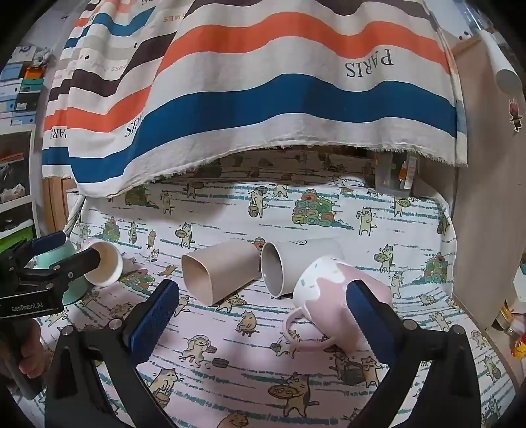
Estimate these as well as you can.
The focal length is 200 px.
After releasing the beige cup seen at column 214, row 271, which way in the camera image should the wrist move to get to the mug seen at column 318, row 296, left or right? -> right
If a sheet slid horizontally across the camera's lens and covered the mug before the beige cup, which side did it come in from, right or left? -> right
